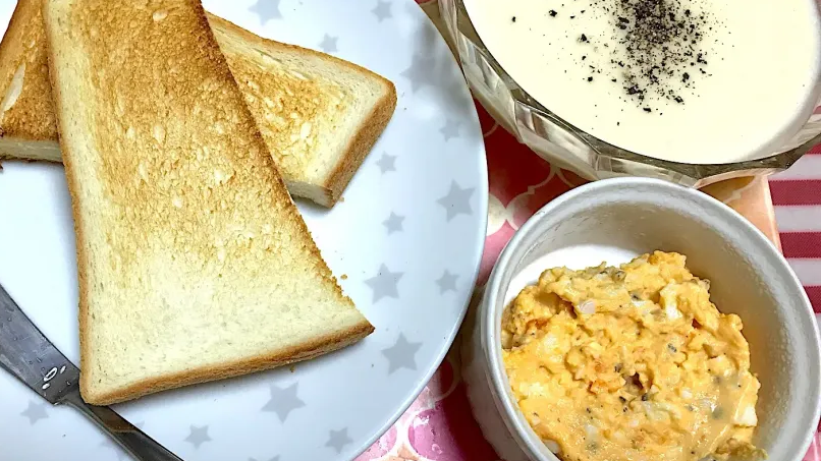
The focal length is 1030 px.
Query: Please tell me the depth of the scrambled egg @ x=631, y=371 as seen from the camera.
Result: 27.3 centimeters
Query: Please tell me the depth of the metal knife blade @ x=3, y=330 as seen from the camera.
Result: 29.9 centimeters
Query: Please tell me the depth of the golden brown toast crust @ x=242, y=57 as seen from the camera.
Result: 33.0 centimeters
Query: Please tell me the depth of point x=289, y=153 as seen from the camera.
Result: 32.0 centimeters
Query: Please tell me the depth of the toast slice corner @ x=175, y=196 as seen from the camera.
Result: 31.3 centimeters
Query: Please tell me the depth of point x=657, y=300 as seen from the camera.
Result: 28.1 centimeters
